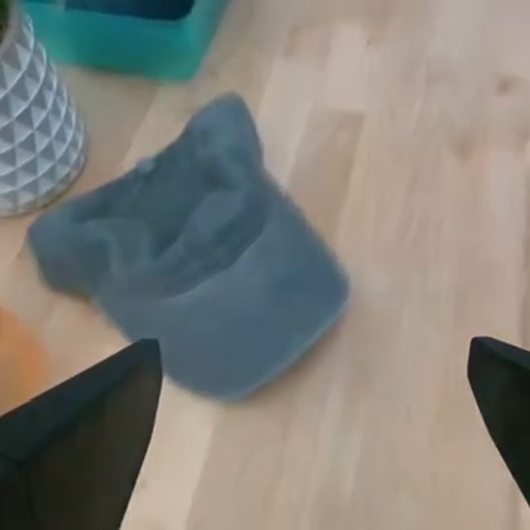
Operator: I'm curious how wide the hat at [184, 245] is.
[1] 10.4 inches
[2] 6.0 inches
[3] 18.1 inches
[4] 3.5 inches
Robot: 2
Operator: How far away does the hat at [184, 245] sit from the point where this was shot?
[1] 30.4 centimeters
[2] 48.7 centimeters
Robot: 1
